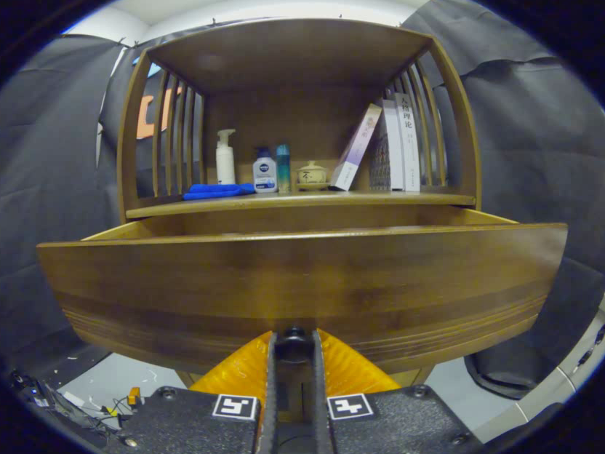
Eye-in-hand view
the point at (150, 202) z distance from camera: 36 centimetres
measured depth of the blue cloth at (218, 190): 49 centimetres
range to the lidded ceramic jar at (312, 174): 55 centimetres
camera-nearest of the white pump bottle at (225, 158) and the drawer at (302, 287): The drawer
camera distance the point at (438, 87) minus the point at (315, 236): 64 centimetres
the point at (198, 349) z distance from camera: 15 centimetres
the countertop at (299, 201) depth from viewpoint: 29 centimetres
